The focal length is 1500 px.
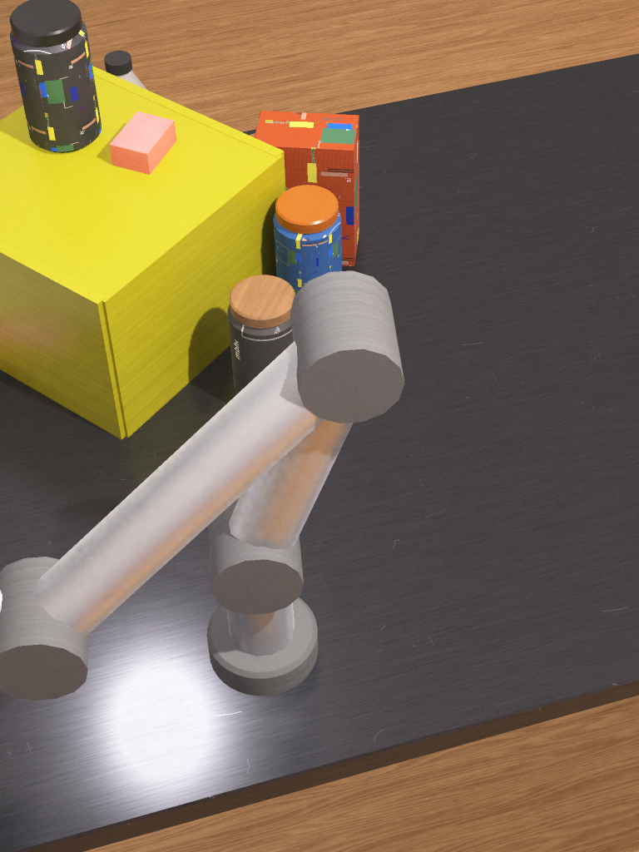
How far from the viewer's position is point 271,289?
4.753 feet

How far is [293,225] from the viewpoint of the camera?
149.9cm

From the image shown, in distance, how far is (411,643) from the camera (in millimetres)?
1334

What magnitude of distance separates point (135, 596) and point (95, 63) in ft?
7.819

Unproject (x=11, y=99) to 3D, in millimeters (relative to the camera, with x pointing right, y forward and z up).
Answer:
(-703, 3419, 744)

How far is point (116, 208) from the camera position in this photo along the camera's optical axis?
1.464 meters

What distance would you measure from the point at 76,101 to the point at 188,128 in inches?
4.92

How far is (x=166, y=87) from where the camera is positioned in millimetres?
3437

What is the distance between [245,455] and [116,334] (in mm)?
394

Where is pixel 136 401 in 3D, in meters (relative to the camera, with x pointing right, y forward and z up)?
(-0.182, 1.493, 0.024)

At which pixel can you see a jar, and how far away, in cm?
[55,75], 145.2 cm

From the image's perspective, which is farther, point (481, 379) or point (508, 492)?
point (481, 379)

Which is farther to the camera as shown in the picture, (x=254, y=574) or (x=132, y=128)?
(x=132, y=128)

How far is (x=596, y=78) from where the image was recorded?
1.911 metres

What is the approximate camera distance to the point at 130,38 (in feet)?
11.732

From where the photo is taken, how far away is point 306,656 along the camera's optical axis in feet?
4.231

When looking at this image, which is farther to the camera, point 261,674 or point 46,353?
point 46,353

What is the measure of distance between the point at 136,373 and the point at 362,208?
41.1 cm
